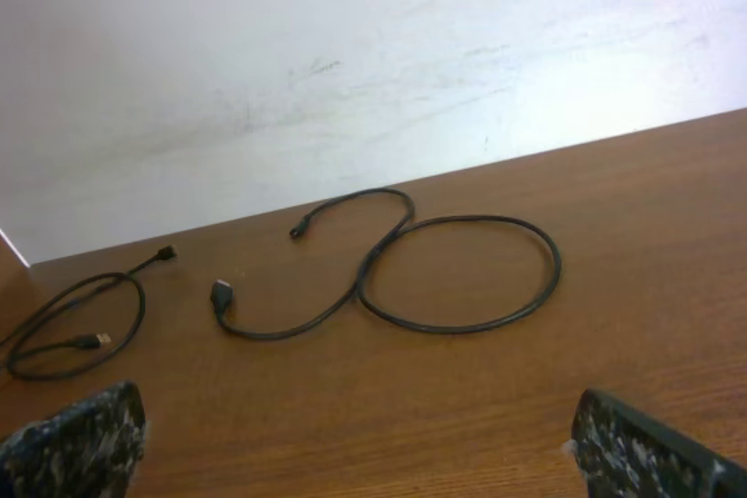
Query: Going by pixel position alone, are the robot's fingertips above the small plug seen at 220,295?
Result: no
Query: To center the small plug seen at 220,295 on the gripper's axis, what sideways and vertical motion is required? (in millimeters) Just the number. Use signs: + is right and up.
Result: -149, -169
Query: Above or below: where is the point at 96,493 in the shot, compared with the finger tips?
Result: below
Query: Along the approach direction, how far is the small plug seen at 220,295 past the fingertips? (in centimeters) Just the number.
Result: 31.7
